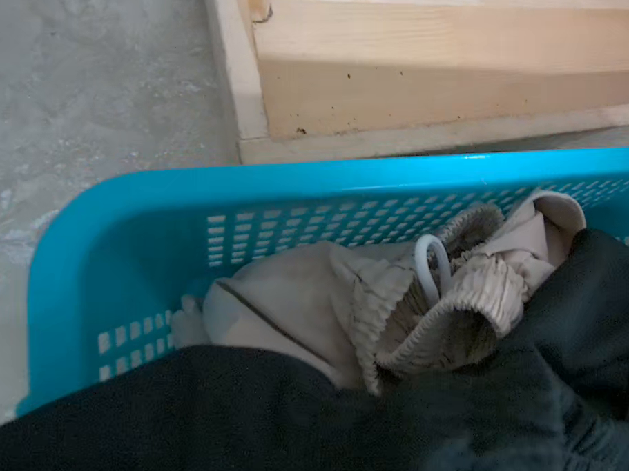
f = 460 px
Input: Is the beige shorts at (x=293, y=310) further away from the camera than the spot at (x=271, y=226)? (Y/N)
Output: Y
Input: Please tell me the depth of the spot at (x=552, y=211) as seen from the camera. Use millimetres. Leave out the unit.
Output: 213
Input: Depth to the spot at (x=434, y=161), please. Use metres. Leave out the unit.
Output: 0.183
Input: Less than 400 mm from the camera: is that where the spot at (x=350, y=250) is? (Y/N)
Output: Y
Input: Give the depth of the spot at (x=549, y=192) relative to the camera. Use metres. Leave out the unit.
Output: 0.209
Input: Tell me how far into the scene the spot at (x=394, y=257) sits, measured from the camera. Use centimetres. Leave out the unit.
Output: 23.8
